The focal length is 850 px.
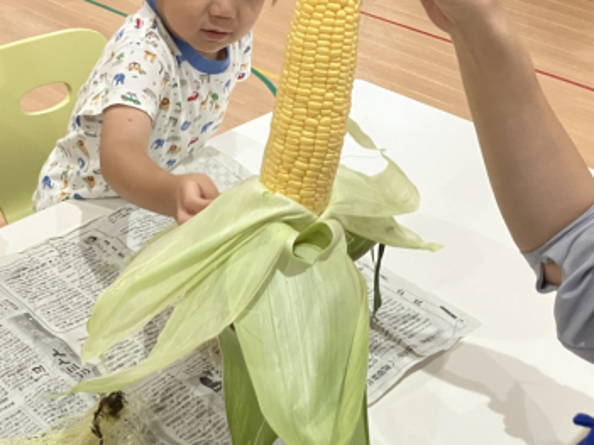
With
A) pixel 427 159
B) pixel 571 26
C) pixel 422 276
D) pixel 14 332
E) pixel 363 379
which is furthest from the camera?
pixel 571 26

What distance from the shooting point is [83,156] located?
1.35 meters

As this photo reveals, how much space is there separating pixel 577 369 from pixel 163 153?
2.38ft

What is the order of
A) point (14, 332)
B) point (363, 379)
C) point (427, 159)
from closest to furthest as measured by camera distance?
point (363, 379)
point (14, 332)
point (427, 159)

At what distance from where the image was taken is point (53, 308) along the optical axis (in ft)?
3.15

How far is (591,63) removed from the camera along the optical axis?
130 inches

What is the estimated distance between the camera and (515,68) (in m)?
0.92

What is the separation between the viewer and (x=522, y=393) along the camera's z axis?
95cm

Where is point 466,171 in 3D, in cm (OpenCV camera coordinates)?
(25, -8, 131)

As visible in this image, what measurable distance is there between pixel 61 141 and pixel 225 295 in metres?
0.75

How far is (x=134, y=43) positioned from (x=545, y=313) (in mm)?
681

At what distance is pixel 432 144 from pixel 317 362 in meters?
0.72

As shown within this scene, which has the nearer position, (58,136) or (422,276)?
(422,276)

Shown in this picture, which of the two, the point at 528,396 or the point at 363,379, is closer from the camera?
the point at 363,379

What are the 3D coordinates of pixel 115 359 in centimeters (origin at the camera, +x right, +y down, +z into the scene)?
(-19, 15, 91)

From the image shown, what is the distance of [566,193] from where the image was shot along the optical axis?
954mm

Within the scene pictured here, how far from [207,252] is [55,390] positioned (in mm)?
236

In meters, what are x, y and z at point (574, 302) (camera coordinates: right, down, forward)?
(0.28, 0.08, 0.93)

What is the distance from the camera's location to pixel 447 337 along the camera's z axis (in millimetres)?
999

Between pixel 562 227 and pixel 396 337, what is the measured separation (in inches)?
8.5

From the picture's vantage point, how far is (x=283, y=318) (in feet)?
2.41

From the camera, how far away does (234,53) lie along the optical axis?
1.46 metres

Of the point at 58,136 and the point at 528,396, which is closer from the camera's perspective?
the point at 528,396
